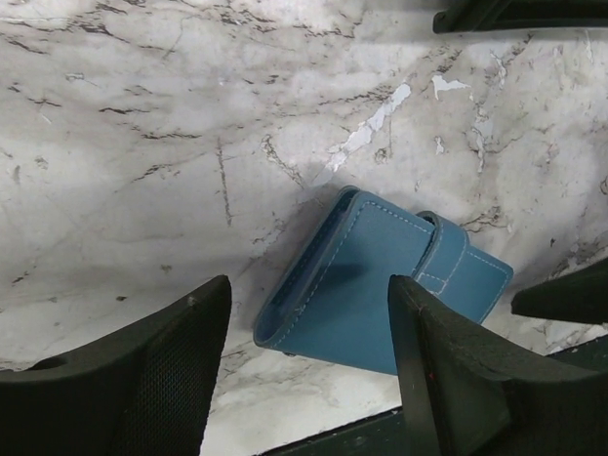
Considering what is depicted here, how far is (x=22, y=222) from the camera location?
0.132 metres

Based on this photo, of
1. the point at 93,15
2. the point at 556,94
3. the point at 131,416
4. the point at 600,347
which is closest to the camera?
the point at 131,416

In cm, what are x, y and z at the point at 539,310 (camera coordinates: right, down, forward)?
(13.0, 4.6, 22.5)

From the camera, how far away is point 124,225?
0.144 meters

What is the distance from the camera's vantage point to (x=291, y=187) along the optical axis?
16.3cm

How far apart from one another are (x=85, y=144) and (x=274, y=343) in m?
0.093

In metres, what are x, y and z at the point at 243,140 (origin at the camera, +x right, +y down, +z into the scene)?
(-0.021, -0.031, 0.149)

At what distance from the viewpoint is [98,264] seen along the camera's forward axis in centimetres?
14.5

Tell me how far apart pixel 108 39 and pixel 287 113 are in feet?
0.192

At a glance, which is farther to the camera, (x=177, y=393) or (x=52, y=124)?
(x=52, y=124)

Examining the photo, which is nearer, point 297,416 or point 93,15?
point 93,15

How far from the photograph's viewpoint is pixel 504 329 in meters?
0.253

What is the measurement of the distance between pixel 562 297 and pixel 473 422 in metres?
0.181

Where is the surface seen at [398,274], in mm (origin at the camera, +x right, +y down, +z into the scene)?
(35, 17, 152)

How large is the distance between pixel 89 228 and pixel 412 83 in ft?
0.423

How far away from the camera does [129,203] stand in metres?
0.142

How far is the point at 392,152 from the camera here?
0.175m

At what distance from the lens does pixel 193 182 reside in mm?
148

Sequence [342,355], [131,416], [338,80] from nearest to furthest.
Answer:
[131,416] < [338,80] < [342,355]

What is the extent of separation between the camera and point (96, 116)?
129 mm

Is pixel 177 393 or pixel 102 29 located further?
pixel 102 29

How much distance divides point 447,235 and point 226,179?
0.089 m

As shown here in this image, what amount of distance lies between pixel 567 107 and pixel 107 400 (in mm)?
232
